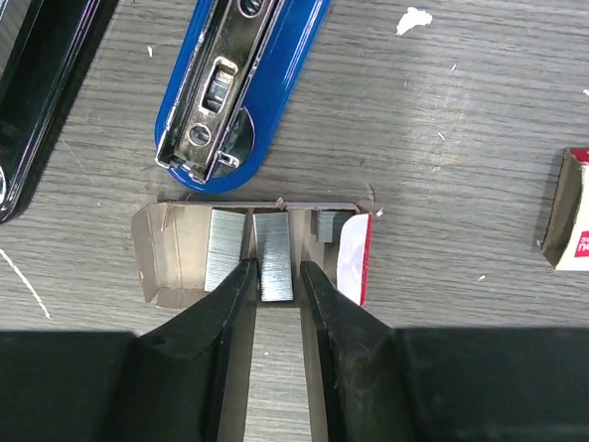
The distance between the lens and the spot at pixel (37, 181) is 139mm.
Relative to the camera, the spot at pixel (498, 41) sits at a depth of 122mm.
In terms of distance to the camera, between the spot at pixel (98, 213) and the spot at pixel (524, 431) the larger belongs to the spot at pixel (98, 213).
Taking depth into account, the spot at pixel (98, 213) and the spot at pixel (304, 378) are 111mm apart.
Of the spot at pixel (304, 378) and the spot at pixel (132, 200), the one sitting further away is the spot at pixel (304, 378).
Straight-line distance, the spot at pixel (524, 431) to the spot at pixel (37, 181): 159mm.
